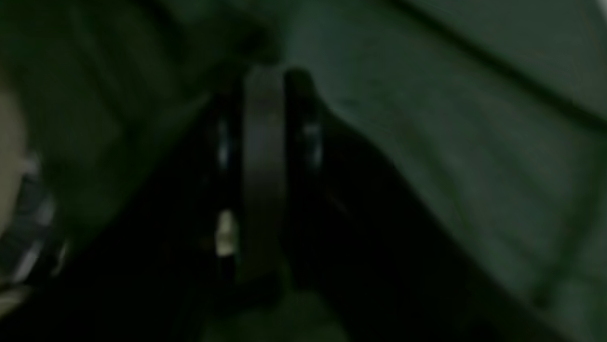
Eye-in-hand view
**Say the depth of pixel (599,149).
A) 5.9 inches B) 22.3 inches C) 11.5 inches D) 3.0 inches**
C

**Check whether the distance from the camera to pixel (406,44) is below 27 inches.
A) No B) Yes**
B

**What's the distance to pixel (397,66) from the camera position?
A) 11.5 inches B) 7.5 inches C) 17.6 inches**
A

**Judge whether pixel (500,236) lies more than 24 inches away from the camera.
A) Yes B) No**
B

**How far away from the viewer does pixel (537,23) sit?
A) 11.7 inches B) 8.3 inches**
A

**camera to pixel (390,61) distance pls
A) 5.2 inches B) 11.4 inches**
B

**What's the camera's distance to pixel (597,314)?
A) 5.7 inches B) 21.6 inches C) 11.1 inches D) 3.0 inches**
C

